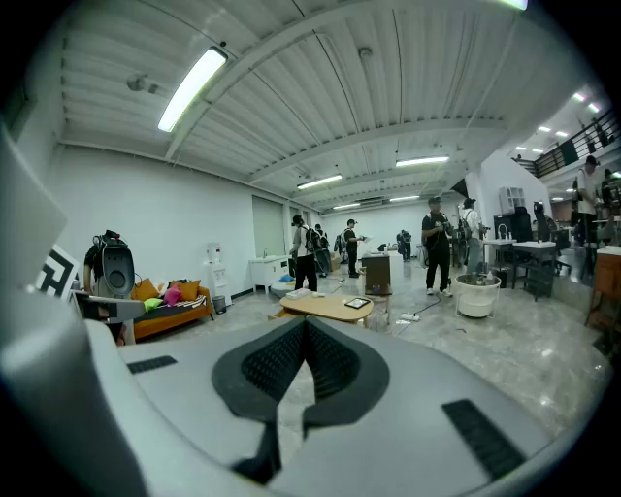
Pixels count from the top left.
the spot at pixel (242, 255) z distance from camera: 320.7 centimetres.
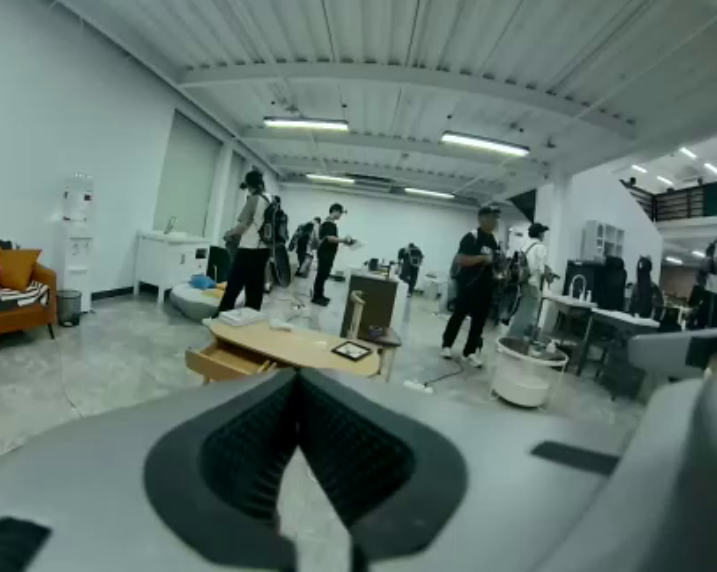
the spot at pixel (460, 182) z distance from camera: 533.9 centimetres.
